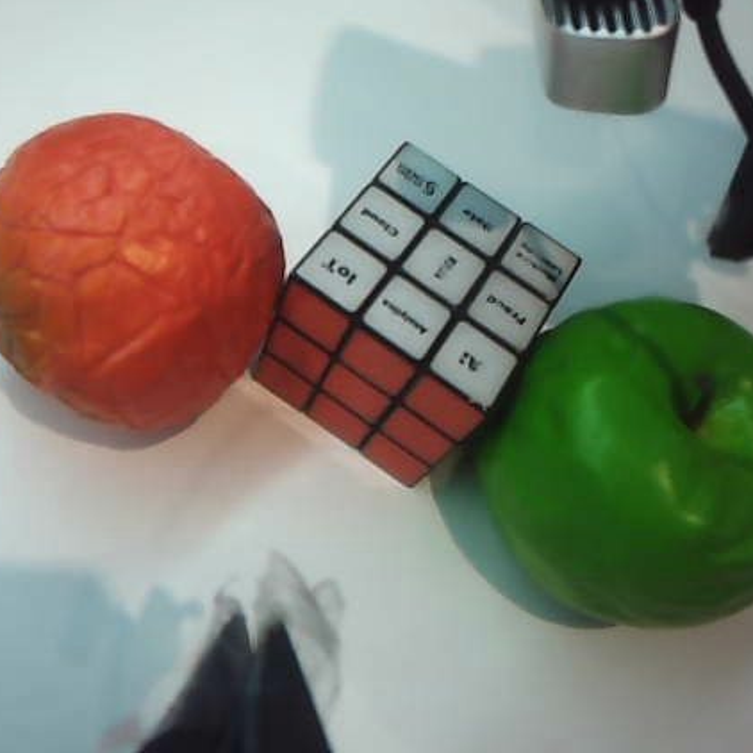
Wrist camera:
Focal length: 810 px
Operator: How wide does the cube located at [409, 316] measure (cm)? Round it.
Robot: roughly 6 centimeters
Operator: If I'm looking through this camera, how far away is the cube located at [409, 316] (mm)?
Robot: I'd estimate 190 millimeters.
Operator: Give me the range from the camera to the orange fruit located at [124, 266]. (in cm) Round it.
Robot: Estimated at 17 centimeters.
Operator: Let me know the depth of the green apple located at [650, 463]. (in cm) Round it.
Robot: Looks like 18 centimeters.
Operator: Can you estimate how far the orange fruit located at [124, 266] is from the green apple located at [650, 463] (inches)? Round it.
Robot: Roughly 5 inches in a straight line.
